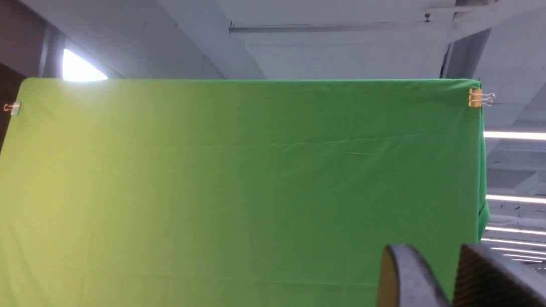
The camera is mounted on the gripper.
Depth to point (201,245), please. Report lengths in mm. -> 839 mm
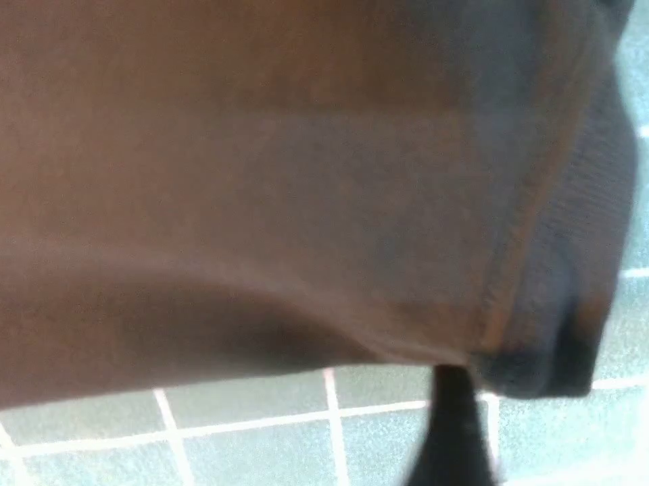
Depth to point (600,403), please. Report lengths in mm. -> 183 mm
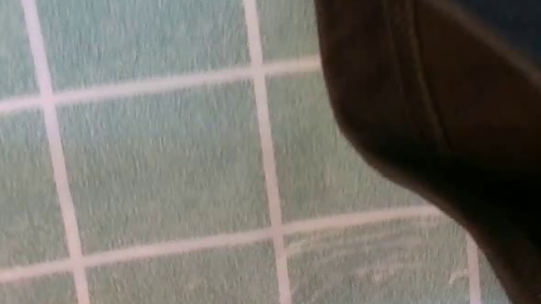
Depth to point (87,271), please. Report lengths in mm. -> 202 mm
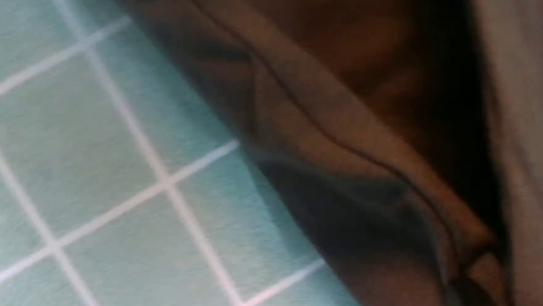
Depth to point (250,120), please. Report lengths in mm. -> 161 mm
